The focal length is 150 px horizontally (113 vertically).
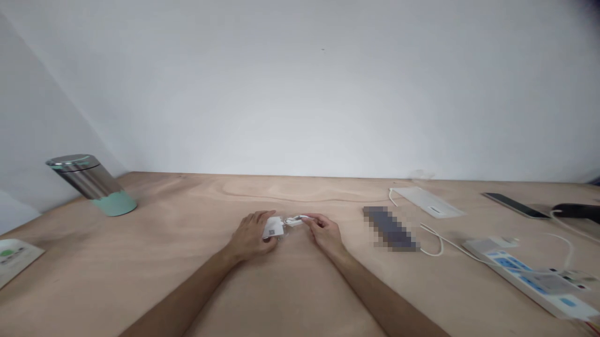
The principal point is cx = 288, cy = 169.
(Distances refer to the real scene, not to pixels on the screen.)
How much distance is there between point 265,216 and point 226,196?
221mm

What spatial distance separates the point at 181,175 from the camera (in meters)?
0.639

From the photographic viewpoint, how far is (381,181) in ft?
2.347

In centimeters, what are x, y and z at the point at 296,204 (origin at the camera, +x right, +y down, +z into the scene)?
(2.7, 16.1, 50.5)

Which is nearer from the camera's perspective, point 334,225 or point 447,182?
point 334,225

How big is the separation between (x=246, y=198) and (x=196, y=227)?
169 mm

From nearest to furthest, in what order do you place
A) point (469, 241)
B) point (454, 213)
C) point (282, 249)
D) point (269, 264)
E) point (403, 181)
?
point (269, 264)
point (282, 249)
point (469, 241)
point (454, 213)
point (403, 181)

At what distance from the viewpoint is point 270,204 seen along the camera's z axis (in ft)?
1.616

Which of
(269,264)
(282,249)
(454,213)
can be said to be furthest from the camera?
(454,213)

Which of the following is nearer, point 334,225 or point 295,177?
point 334,225

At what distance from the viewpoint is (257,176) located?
2.284 feet

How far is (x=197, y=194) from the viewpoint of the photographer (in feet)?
1.697

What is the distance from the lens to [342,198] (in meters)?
0.561

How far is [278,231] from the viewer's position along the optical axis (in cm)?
38.2

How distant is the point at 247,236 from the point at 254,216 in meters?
0.057

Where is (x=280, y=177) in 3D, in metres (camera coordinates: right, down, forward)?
(-0.035, 0.052, 0.701)

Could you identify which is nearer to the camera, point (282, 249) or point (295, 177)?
point (282, 249)

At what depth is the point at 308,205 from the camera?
0.506 metres

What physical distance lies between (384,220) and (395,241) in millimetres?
72

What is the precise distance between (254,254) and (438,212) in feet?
2.124

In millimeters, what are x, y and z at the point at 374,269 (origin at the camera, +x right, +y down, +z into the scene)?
(190, 292, 323)

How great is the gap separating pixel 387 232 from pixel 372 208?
0.328ft

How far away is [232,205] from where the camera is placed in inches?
18.79
